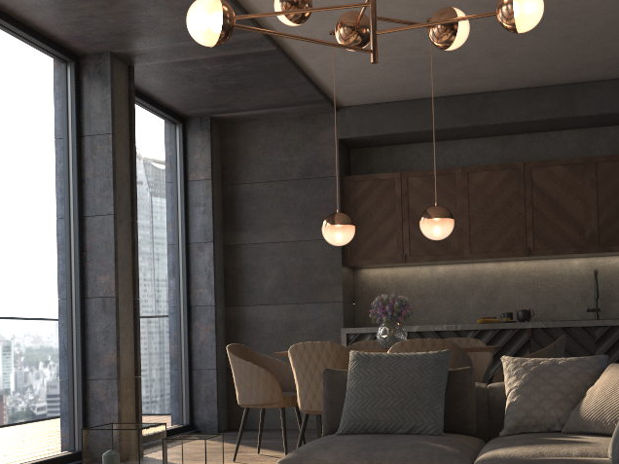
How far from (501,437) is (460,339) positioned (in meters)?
2.65

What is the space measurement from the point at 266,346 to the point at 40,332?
284 cm

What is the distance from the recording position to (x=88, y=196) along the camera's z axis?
21.0ft

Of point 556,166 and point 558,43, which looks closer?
point 558,43

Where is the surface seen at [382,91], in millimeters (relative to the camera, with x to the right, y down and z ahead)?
(650, -1245, 7868)

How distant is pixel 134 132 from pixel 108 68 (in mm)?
536

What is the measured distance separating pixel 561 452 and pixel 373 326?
16.7 ft

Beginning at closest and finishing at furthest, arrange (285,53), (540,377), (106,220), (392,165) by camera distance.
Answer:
1. (540,377)
2. (106,220)
3. (285,53)
4. (392,165)

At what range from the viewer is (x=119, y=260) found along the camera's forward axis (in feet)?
21.1

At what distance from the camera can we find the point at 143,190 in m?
7.50

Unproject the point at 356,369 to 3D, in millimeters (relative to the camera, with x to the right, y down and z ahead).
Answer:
(237, 688, 4266)

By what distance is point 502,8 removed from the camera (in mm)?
3617

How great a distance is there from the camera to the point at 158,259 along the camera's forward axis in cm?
767

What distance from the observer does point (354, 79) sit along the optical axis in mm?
7478

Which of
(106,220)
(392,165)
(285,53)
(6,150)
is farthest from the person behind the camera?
(392,165)

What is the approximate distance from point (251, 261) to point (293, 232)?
504 millimetres

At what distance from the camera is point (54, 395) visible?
5904 millimetres

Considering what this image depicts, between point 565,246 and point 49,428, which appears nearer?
point 49,428

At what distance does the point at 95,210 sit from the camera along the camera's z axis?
6374 mm

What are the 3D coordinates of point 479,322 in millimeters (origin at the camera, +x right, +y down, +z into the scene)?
(1539, 820, 7740)

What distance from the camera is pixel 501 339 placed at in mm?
7575

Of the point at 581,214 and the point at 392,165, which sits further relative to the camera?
the point at 392,165

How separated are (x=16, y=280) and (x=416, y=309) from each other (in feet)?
13.4
